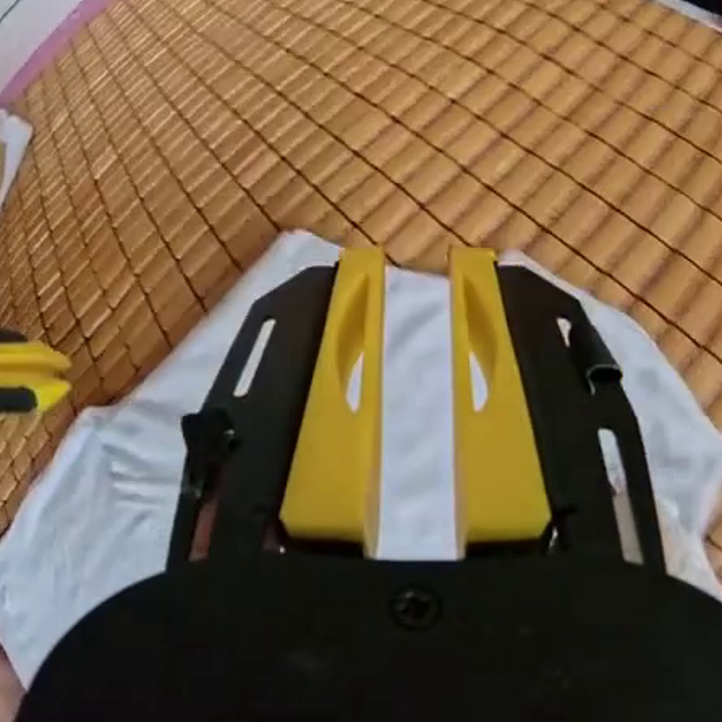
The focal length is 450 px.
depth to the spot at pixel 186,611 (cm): 5.3
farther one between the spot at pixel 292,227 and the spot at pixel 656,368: spot at pixel 292,227
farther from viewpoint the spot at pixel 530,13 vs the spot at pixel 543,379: spot at pixel 530,13
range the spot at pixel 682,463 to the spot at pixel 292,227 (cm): 29.6
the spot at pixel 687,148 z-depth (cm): 23.1
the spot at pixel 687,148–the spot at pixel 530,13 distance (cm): 18.2
